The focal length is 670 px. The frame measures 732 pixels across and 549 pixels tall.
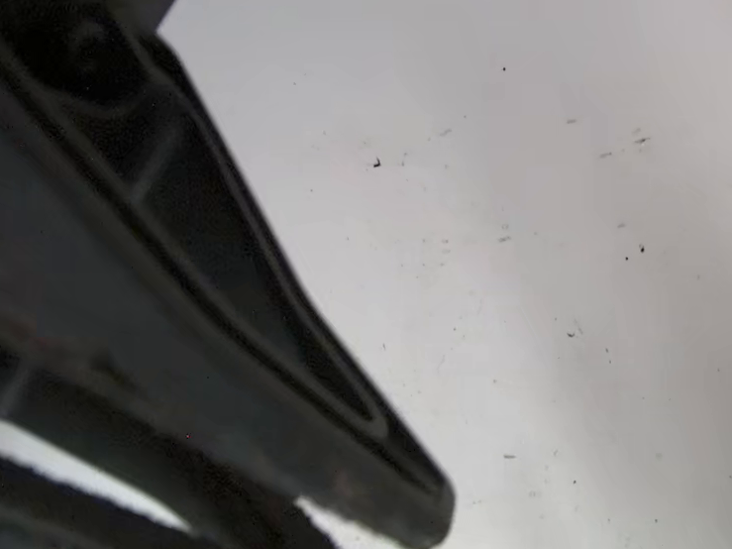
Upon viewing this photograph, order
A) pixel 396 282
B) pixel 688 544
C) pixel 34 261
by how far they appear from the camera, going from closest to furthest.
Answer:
1. pixel 34 261
2. pixel 688 544
3. pixel 396 282

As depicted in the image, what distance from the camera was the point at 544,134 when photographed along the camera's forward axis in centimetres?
55.1

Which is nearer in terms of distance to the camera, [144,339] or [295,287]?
[144,339]

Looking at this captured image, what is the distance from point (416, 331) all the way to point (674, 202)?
9.33 inches

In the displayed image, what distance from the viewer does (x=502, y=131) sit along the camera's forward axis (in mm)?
553

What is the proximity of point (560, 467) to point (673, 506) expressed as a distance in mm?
83

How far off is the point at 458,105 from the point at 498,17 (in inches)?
3.97

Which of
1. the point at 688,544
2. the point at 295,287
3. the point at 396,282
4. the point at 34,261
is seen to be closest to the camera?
the point at 34,261

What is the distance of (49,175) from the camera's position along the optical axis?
2.58 inches

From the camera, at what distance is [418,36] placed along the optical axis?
598 millimetres

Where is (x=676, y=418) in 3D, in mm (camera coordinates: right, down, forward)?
(221, 95, 436)

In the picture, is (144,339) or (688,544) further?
(688,544)

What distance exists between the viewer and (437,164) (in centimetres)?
54.0

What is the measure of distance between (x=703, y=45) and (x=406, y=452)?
2.074ft

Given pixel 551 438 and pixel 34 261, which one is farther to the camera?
pixel 551 438

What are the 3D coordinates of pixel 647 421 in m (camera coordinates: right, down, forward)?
(0.198, 0.096, 0.437)

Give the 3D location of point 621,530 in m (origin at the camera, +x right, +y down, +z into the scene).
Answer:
(0.168, 0.159, 0.404)

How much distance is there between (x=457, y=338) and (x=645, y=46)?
32.3 centimetres

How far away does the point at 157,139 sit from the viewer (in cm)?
10.7

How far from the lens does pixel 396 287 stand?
0.494 meters

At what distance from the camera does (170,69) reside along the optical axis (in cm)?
11.0

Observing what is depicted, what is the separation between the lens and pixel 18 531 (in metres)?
0.072

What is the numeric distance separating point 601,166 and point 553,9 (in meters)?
0.158
